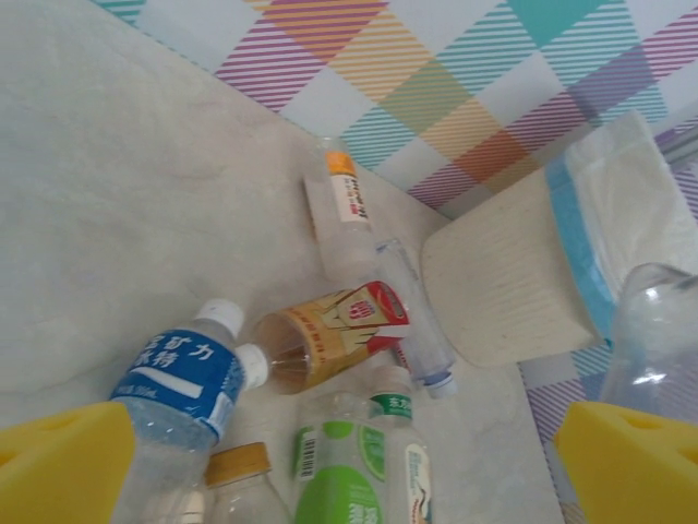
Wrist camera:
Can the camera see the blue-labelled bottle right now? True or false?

True.

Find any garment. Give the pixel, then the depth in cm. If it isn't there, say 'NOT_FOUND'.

NOT_FOUND

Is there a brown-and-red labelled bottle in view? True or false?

True.

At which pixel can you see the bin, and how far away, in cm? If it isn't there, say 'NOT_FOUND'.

x=513, y=278, 49.9 centimetres

